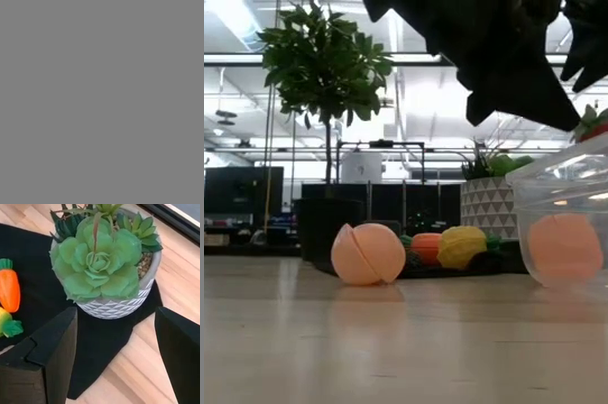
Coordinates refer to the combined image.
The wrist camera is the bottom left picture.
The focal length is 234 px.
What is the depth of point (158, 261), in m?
0.270
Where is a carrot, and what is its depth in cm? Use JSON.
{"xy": [7, 290], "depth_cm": 37.7}
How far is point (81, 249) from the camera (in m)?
0.245
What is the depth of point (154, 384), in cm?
33.9
